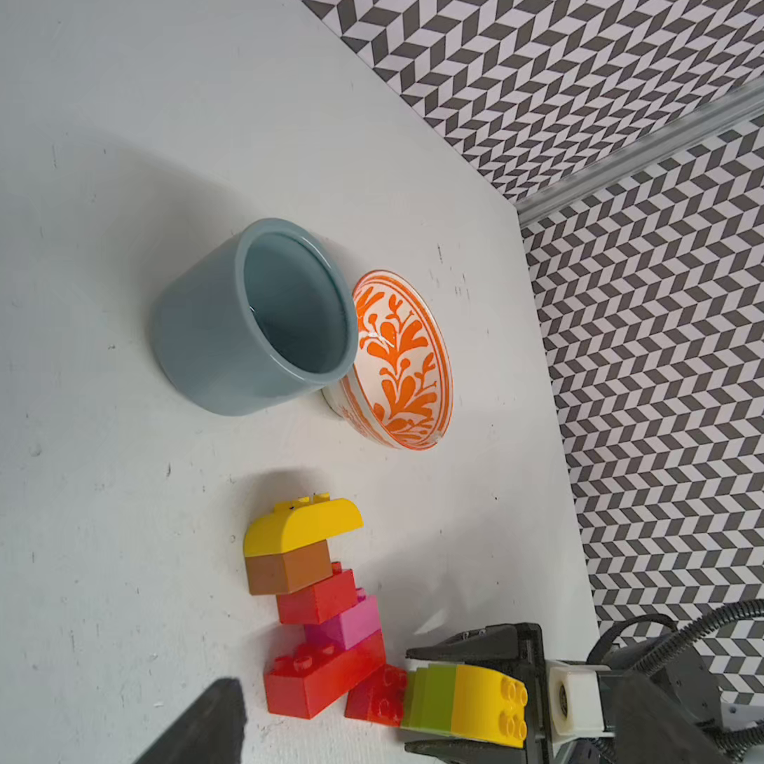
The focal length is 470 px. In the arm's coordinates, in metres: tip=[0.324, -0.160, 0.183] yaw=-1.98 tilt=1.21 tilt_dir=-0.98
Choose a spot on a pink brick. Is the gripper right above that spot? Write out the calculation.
Pink brick: at (353, 624)
Going straight down, the gripper lands at: (63, 675)
Gap right in the image ≈ 0.136 m
Gap up in the image ≈ 0.022 m
Image right, in the arm's axes = (cos(yaw), sin(yaw)) = (cos(-1.98), sin(-1.98)) = (-0.398, -0.917)
Image up, in the arm's axes = (-sin(yaw), cos(yaw)) = (0.917, -0.398)
Move = gap right × image right + gap up × image up = 0.136 × (-0.398, -0.917) + 0.022 × (0.917, -0.398) = (-0.034, -0.133) m
Target = tip + move = (0.324, -0.160) + (-0.034, -0.133) = (0.290, -0.293) m
Length of the move = √((-0.034)² + (-0.133)²) = 0.137 m
Lined up (within 0.02 m)? 0.137 ≥ 0.02, so no
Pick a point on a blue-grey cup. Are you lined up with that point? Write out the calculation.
Blue-grey cup: at (278, 279)
Going straight down, the gripper lands at: (63, 675)
Gap right in the image ≈ 0.032 m
Gap up in the image ≈ 0.175 m
Image right, in the arm's axes = (cos(yaw), sin(yaw)) = (cos(-1.98), sin(-1.98)) = (-0.398, -0.917)
Image up, in the arm's axes = (-sin(yaw), cos(yaw)) = (0.917, -0.398)
Move = gap right × image right + gap up × image up = 0.032 × (-0.398, -0.917) + 0.175 × (0.917, -0.398) = (0.148, -0.099) m
Target = tip + move = (0.324, -0.160) + (0.148, -0.099) = (0.472, -0.259) m
Length of the move = √(0.148² + (-0.099)²) = 0.178 m
Lined up (within 0.02 m)? 0.178 ≥ 0.02, so no
